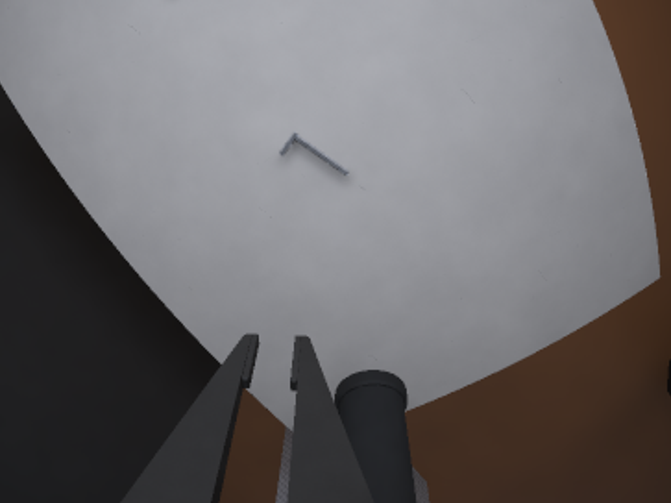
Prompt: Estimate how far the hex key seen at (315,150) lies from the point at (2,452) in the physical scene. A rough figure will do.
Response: Around 52 centimetres

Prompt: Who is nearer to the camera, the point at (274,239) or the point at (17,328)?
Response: The point at (274,239)

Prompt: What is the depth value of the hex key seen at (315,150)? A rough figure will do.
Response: Around 34 centimetres

